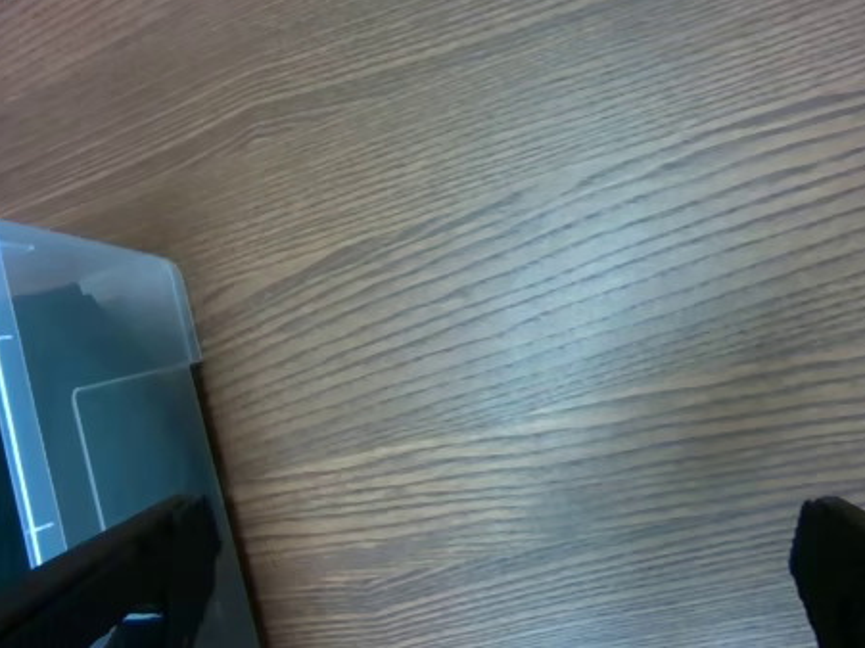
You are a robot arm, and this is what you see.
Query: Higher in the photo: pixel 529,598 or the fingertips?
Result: The fingertips
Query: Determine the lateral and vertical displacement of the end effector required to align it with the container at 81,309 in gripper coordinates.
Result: 0.212 metres left, then 0.061 metres down
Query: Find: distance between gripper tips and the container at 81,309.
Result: About 0.300 metres
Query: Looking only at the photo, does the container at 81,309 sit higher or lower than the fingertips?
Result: Higher
